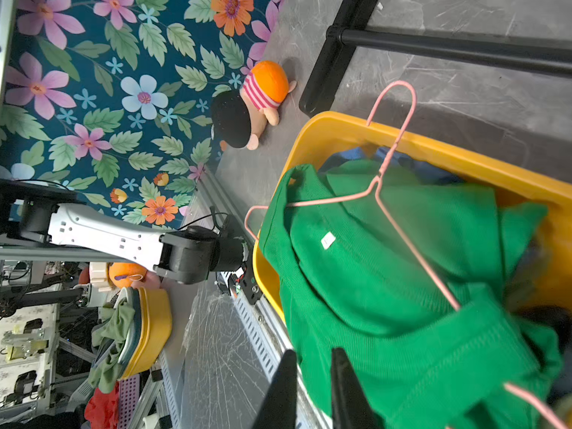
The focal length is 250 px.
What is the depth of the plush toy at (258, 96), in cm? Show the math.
Actual size ≈ 17.1 cm
Edges: (222, 138), (282, 69)
Size in pixels = √((282 − 222)² + (138 − 69)²) = 91 px
Depth = focal length × actual size ÷ size in pixels = 250 × 17.1 ÷ 91 = 47.0 cm
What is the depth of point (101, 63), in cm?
50.8
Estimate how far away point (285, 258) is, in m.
0.278
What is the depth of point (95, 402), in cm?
119.4
